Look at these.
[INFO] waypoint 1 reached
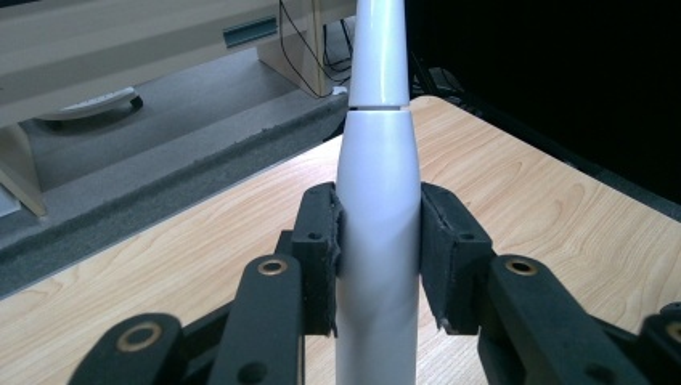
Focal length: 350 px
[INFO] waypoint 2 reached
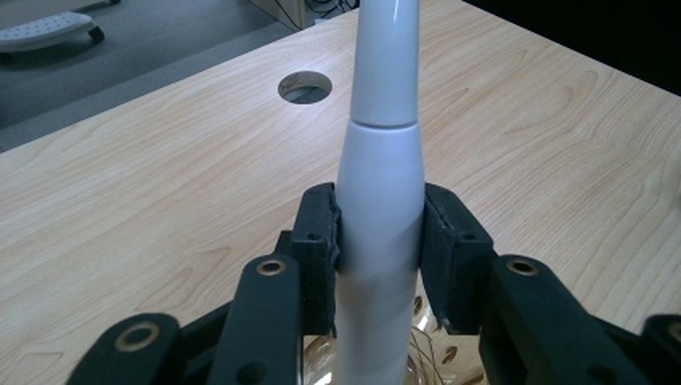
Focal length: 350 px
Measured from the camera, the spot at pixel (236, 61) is 34 centimetres away.
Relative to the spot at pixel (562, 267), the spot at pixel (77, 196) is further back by 4 centimetres.
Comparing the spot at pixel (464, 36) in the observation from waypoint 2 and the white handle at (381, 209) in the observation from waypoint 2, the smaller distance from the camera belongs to the white handle at (381, 209) in the observation from waypoint 2.
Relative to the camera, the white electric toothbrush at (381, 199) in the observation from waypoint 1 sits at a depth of 9 centimetres.
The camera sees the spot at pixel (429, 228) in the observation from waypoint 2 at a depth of 9 centimetres.
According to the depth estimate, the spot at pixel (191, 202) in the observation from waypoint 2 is 24 centimetres from the camera.
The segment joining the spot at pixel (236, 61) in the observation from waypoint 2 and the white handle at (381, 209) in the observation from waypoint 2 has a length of 31 centimetres.
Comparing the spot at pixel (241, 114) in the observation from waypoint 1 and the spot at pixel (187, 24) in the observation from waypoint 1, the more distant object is the spot at pixel (241, 114) in the observation from waypoint 1.
